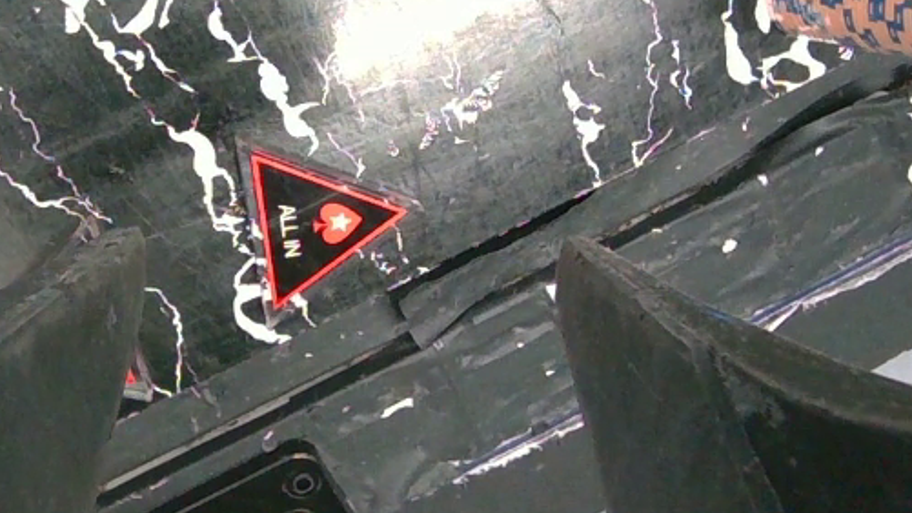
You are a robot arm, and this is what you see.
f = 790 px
In this image, the red-black triangle near [323, 215] sits on the gripper's left.
To be level with the red-black triangle near [323, 215], the gripper must still advance 3.1 inches.
